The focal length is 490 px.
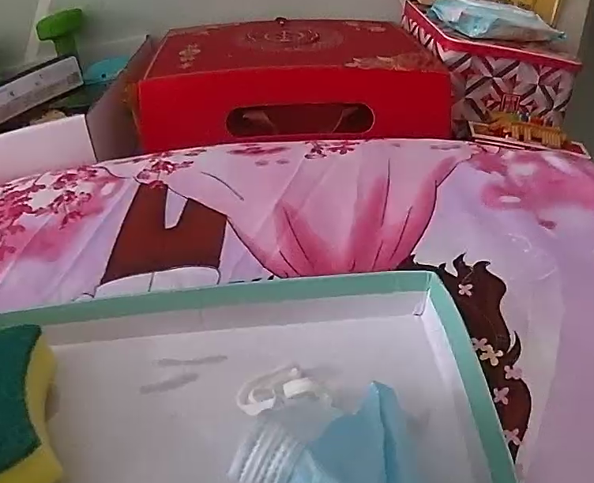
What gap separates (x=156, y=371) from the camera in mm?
237

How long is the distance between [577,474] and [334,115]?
1.365 ft

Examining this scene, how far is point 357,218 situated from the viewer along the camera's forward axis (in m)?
0.335

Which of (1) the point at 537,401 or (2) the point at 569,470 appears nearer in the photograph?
(2) the point at 569,470

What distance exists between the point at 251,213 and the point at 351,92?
0.743 feet

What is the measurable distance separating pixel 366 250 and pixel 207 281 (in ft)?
0.332

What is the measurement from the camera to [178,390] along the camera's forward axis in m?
0.227

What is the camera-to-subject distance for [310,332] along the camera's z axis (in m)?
0.250

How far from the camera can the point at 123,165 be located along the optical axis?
1.366 feet

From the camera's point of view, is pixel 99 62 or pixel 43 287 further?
pixel 99 62

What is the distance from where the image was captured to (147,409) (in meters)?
0.219

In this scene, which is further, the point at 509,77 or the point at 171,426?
the point at 509,77

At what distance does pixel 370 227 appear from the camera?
32.7 centimetres

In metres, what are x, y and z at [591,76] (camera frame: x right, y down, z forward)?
(0.525, -0.338, 0.745)

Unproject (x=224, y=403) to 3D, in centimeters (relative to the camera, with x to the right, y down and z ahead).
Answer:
(-3.5, 7.6, 22.1)

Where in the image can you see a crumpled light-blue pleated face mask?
(356,477)

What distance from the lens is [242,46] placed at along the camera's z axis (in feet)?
1.828

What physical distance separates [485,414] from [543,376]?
0.061m
